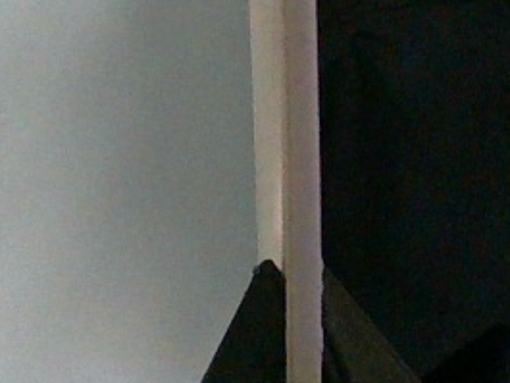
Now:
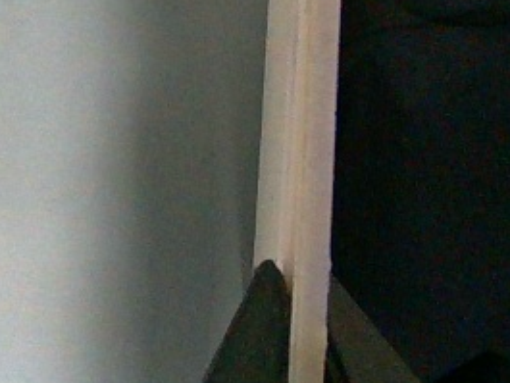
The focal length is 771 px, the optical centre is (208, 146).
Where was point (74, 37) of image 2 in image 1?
[80, 165]
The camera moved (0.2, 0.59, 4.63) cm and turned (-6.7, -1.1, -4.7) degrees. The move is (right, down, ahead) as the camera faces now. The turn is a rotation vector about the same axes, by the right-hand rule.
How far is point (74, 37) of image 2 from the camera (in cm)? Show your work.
Match in image 1: (80, 165)
Lens distortion: small
Without the rotation = (80, 165) rotated by (6.7, 1.1, 4.7) degrees = (97, 65)
Shift in y = 65 - 37 = 28 px
Pixels from centre = 65 - 146 = -81 px
Depth = (focal length × move down - pixels from centre × move ahead) / shift = (771 × 0.59 - (-81) × 4.63) / 28 = (454.89 - (-375.03)) / 28 = 829.92 / 28 = 29.6 cm
